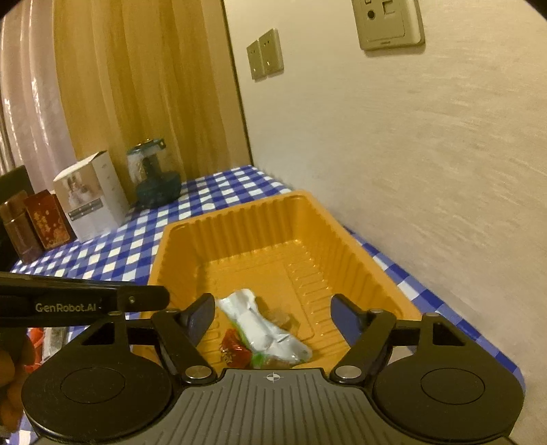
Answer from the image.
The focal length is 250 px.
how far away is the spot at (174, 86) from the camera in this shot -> 57.9 centimetres
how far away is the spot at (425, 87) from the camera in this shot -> 17.0 centimetres
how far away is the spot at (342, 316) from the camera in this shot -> 11.9 centimetres
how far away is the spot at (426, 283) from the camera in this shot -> 25.2 centimetres
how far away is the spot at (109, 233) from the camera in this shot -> 54.1 centimetres
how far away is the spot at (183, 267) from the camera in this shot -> 31.9 centimetres
